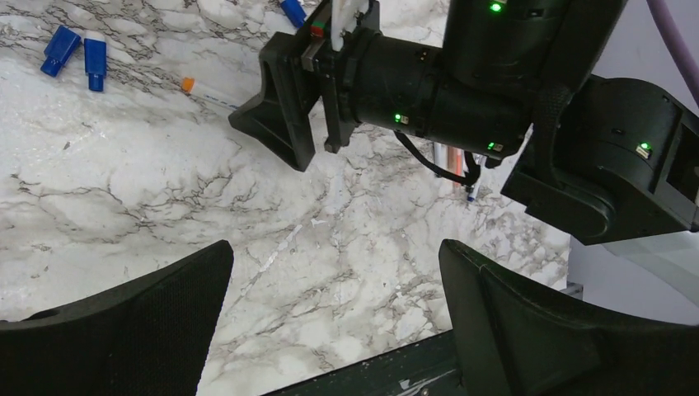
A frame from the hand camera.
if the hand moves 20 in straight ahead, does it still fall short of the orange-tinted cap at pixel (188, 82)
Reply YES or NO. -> NO
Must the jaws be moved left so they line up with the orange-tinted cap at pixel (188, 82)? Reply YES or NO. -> YES
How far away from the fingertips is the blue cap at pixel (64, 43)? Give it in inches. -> 9.7 in from the fingertips.
